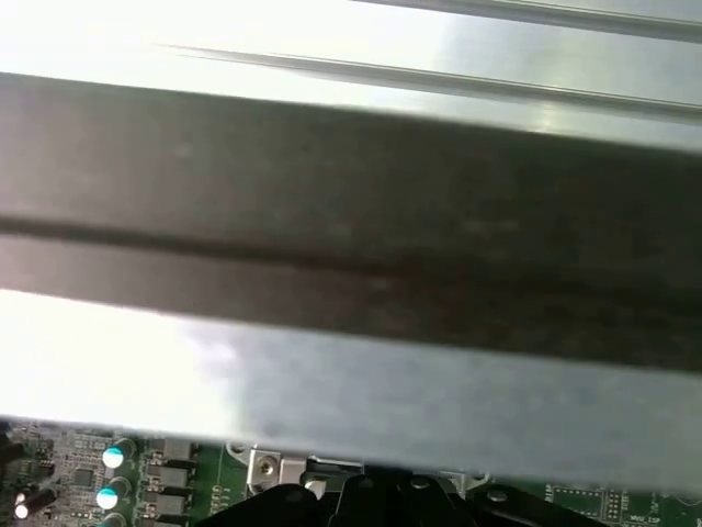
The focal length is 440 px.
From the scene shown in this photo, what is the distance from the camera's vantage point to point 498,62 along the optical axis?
0.620ft

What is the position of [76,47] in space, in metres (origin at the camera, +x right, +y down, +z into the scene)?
(-0.125, -0.102, 0.197)

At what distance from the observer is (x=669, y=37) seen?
187mm

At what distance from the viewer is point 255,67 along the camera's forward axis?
0.637 ft

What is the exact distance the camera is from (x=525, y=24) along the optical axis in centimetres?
18.9

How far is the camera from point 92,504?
16.7 centimetres

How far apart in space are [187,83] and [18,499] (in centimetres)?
18.3

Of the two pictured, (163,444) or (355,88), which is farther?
(355,88)

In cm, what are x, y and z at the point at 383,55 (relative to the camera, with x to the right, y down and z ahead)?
(1.5, -9.5, 19.1)

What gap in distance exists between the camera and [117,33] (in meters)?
0.20

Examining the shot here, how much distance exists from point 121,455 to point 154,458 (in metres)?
0.01

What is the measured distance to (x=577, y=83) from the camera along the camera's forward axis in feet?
0.61

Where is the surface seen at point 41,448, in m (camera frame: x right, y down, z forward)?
(-0.121, 0.070, 0.168)

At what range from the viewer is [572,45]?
18.8 centimetres

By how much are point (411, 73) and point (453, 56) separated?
20mm

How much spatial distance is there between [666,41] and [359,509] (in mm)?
223

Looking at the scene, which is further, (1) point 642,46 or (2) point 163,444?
(1) point 642,46

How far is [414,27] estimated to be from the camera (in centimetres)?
19.1

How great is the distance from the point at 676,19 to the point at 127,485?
299 millimetres

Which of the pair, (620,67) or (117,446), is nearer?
(117,446)
